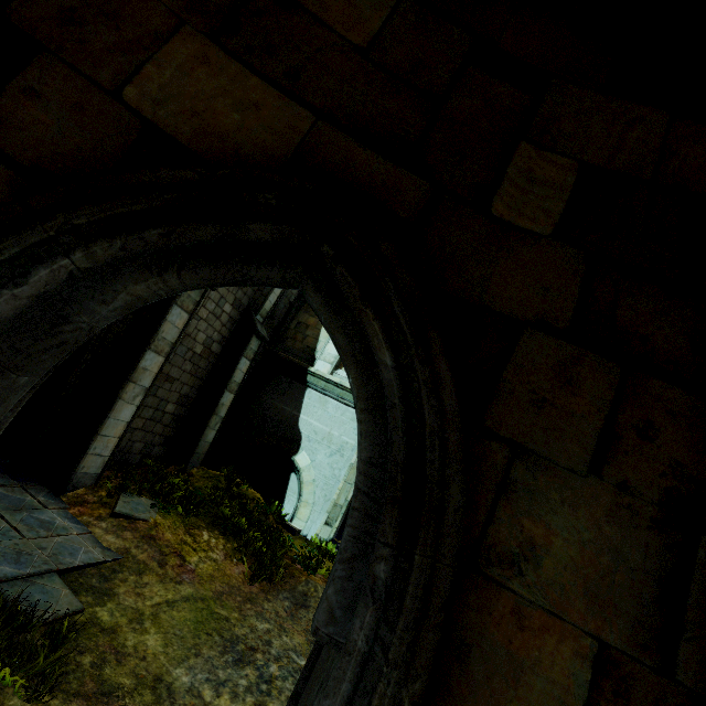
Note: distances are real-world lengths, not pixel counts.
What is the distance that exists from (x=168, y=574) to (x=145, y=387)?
3.77 metres

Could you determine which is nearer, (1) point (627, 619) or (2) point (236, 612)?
(1) point (627, 619)

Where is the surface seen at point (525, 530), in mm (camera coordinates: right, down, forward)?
(515, 528, 1053)

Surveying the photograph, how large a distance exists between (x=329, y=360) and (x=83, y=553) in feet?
27.4

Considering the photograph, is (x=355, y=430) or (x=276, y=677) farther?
(x=355, y=430)

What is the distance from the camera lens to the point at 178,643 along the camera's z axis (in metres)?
4.91

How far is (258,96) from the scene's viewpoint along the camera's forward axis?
1319 millimetres

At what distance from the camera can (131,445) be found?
351 inches

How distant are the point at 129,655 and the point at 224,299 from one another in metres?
8.14

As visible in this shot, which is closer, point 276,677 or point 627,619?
point 627,619

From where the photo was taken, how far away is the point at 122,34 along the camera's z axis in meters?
1.19

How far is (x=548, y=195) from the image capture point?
141cm

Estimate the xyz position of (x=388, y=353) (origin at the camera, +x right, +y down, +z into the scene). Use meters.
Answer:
(0.12, 0.00, 1.19)

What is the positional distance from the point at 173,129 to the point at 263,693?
6.36 meters

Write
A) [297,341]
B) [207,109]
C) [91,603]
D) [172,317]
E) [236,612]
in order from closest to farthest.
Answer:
[207,109]
[91,603]
[236,612]
[172,317]
[297,341]

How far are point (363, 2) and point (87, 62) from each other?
1123 mm

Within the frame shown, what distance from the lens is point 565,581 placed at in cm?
100

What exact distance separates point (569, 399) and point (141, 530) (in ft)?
25.8

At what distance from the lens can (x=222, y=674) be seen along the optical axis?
4.75m

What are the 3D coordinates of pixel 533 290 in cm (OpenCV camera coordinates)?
(65, -23, 128)

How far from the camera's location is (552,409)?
115 cm

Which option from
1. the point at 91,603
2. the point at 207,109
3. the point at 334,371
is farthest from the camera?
the point at 334,371

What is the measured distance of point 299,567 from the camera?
27.2ft
